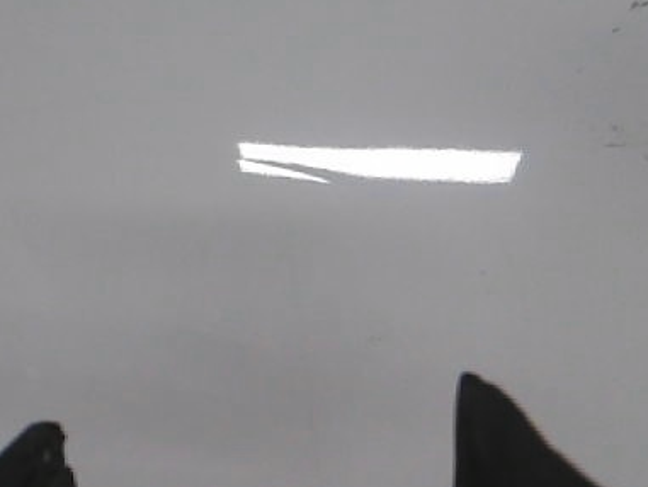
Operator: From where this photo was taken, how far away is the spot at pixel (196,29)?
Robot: 36.2 centimetres
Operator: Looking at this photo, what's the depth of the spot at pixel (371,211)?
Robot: 36.8 centimetres
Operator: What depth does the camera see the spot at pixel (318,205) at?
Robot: 36.7 centimetres
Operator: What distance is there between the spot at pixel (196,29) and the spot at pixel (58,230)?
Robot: 10.7 centimetres
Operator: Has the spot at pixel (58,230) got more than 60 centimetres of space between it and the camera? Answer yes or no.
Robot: no
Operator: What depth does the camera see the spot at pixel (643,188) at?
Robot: 37.1 centimetres
